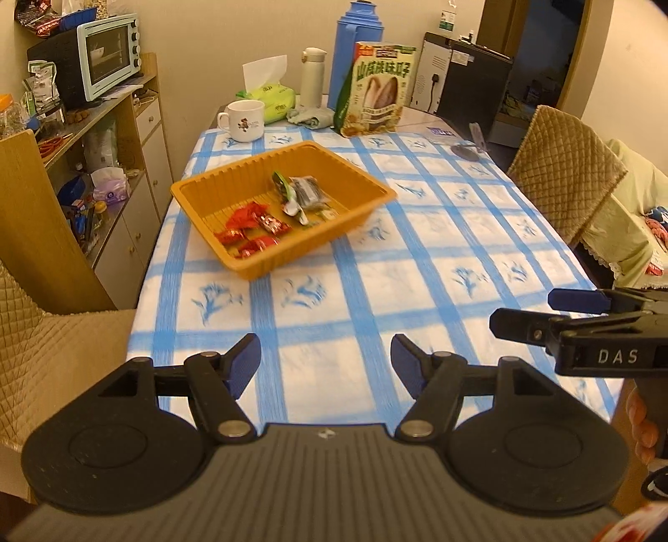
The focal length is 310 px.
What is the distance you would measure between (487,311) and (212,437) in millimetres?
425

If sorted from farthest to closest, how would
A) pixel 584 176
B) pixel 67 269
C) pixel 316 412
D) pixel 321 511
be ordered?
pixel 584 176 → pixel 67 269 → pixel 316 412 → pixel 321 511

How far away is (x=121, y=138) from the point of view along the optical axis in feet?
3.21

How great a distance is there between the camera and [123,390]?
0.239 feet

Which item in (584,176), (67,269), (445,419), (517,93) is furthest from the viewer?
(517,93)

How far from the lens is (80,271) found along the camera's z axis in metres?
0.71

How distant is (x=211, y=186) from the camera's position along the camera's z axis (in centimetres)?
45.2

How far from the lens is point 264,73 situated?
677 mm

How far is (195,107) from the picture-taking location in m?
1.26

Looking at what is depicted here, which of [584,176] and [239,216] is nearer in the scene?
[239,216]

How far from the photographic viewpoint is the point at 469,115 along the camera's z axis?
1.11 m

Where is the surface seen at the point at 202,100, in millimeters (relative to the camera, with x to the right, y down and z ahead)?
(-581, -770, 1236)

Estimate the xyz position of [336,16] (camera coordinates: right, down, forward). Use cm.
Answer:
(4.7, -106.6, 102.7)

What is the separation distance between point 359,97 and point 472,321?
1.799 ft

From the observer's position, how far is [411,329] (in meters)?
0.36

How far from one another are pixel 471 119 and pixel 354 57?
0.81 metres

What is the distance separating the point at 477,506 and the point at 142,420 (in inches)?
2.79

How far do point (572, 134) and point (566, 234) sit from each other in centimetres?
36.5

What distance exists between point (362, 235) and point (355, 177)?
96 millimetres

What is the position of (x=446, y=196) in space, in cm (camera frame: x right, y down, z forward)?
(24.3, -13.7, 58.8)

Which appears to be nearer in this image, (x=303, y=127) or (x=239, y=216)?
(x=239, y=216)

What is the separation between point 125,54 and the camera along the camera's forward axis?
86.4cm

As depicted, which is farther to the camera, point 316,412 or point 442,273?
point 442,273
